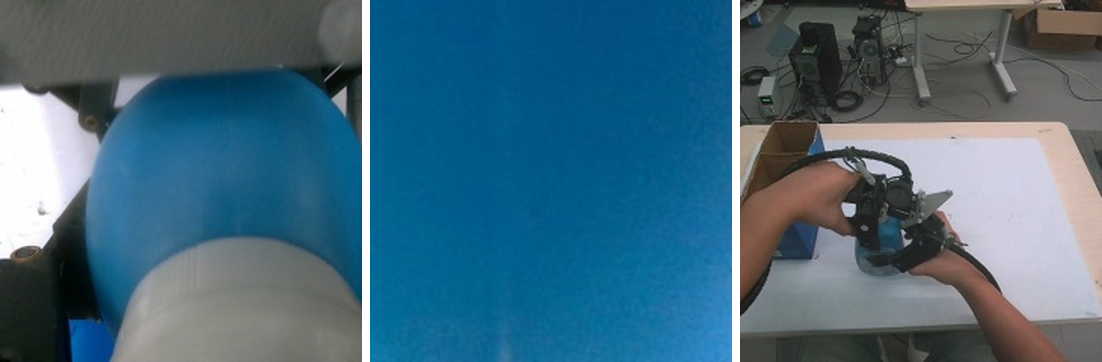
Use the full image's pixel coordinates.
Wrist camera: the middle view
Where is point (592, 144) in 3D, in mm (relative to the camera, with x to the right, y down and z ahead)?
(3, -2, 41)

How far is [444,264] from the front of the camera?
4.5 cm

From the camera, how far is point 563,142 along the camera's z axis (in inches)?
1.61

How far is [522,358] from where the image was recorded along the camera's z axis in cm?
5.0

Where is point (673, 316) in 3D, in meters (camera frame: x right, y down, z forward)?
(0.011, 0.012, 0.052)

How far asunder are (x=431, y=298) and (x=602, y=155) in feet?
0.060

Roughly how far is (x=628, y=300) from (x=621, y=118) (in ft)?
0.056

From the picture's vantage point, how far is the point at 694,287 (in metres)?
0.051

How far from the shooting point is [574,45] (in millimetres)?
38

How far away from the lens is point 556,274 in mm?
47

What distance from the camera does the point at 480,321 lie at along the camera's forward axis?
48mm

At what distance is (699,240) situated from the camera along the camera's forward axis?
0.159ft

